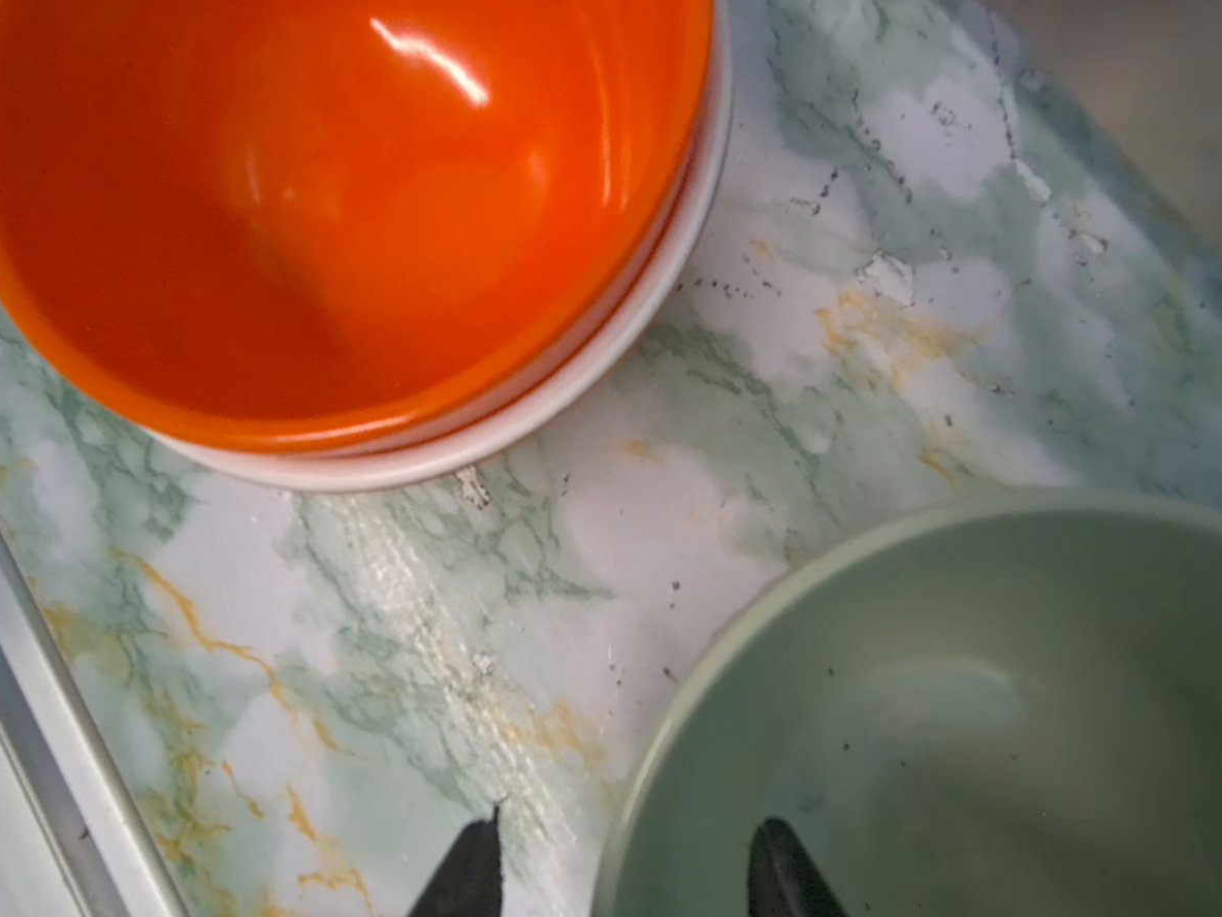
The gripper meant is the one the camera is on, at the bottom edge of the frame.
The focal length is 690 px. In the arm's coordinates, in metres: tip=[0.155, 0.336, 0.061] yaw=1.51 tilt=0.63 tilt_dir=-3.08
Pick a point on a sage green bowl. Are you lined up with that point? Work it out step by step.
Sage green bowl: at (1184, 772)
Where the gripper would land if lowered vertically: (608, 861)
Offset right in the picture ~ 0.092 m
Offset up in the picture ~ 0.008 m
Picture right, in the arm's axes = (cos(yaw), sin(yaw)) = (cos(1.51), sin(1.51)) = (0.061, 0.998)
Picture up, in the arm's axes = (-sin(yaw), cos(yaw)) = (-0.998, 0.061)
Move = offset right * picture right + offset up * picture up = 0.092 * (0.061, 0.998) + 0.008 * (-0.998, 0.061) = (-0.002, 0.092) m
Target = tip + move = (0.155, 0.336) + (-0.002, 0.092) = (0.153, 0.428) m
Length of the move = sqrt((-0.002)**2 + 0.092**2) = 0.092 m
Lined up (within 0.02 m)? 0.092 >= 0.02, so no
